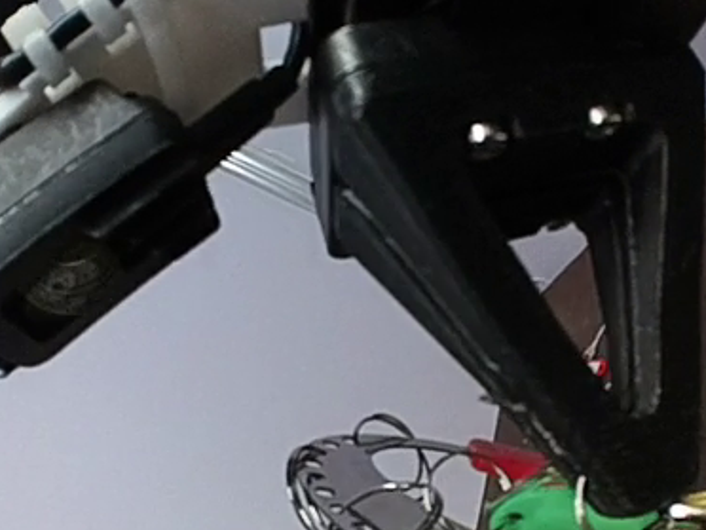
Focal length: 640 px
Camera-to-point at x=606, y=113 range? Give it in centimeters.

9.5

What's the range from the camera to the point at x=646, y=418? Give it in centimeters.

8.9

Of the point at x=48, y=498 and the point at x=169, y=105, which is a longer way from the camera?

point at x=48, y=498

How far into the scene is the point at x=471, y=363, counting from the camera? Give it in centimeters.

10.4

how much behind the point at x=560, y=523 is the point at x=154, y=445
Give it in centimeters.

63.1

